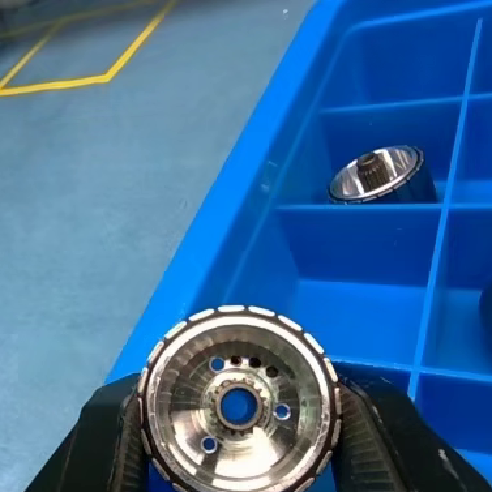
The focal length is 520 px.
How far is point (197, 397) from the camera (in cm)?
9.6
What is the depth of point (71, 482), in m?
0.07
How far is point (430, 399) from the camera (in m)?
0.13
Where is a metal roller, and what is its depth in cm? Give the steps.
Position in the image: (239, 392)
Edges: (143, 417), (338, 401)
Size in pixels = sqrt((338 - 143)^2 + (417 - 401)^2) = 196 px
Real size ≈ 3.4 cm
Distance = focal length * real size / size in pixels = 520 * 3.4 / 196 = 9.0 cm
